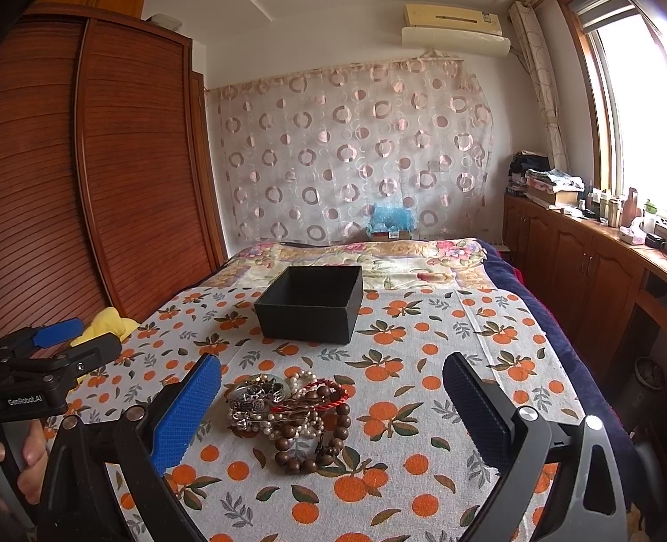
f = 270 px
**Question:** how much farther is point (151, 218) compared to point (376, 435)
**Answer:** about 764 mm

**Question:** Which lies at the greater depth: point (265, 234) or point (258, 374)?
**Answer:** point (265, 234)

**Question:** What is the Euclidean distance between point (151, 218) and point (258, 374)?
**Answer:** about 1034 mm

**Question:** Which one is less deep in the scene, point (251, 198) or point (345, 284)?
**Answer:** point (345, 284)

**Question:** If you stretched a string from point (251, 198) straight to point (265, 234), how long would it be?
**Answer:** about 350 mm

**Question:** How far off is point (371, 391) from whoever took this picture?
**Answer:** about 265 mm

